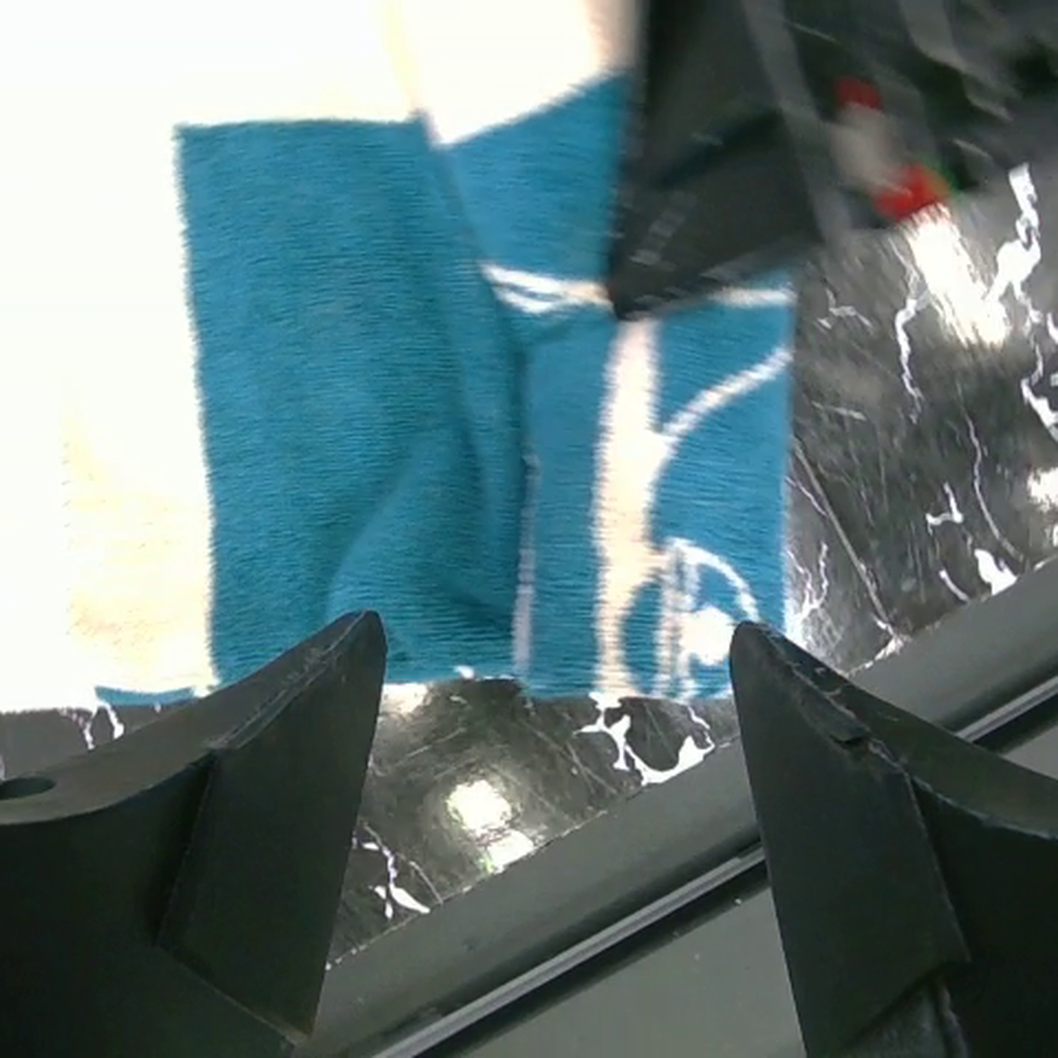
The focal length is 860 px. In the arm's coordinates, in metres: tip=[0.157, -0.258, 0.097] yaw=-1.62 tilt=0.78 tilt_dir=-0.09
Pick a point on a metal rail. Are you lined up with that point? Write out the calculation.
Metal rail: pixel (1019, 704)
Going straight down, the gripper lands at: (551, 614)
Offset right in the image ~ 0.140 m
Offset up in the image ~ -0.036 m
Image right, in the arm's axes = (cos(yaw), sin(yaw)) = (cos(-1.62), sin(-1.62)) = (-0.049, -0.999)
Image up, in the arm's axes = (-sin(yaw), cos(yaw)) = (0.999, -0.049)
Move = offset right * image right + offset up * image up = 0.140 * (-0.049, -0.999) + (-0.036) * (0.999, -0.049) = (-0.043, -0.138) m
Goal = tip + move = (0.157, -0.258) + (-0.043, -0.138) = (0.114, -0.396) m
Distance to move = sqrt((-0.043)**2 + (-0.138)**2) = 0.145 m
Lined up (within 0.02 m)? 0.145 >= 0.02, so no
